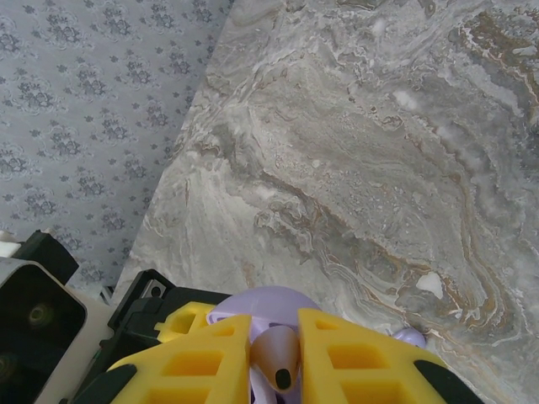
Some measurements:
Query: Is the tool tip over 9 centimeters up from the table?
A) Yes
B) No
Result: A) Yes
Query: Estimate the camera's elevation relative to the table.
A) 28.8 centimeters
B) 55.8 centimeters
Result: A) 28.8 centimeters
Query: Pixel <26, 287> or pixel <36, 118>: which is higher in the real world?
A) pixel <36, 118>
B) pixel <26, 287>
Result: B) pixel <26, 287>
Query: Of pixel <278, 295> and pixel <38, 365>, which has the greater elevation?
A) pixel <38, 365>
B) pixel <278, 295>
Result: A) pixel <38, 365>
